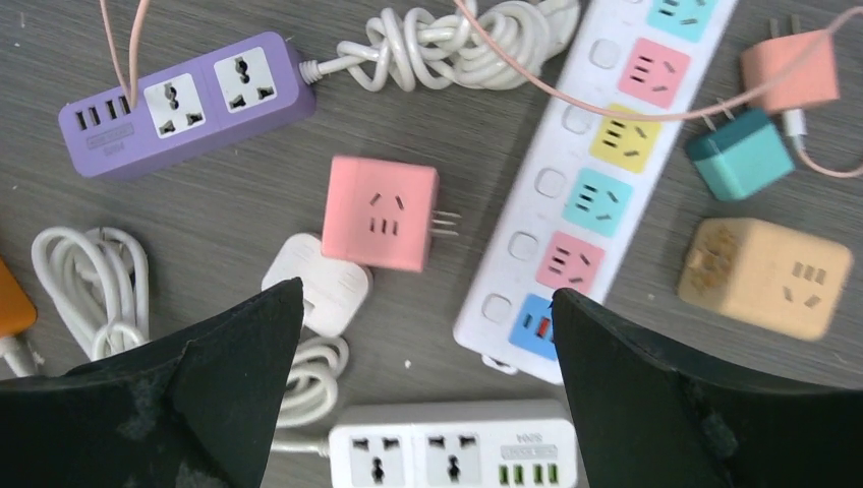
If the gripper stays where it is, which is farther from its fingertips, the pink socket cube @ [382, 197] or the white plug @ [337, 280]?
The white plug.
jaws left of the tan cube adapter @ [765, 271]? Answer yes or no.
Yes.
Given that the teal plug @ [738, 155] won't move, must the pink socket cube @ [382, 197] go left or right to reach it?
Right.
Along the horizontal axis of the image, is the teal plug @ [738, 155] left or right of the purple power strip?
Right.
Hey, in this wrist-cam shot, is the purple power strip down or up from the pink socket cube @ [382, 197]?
Up.
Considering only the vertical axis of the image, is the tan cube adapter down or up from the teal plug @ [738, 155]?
Down.
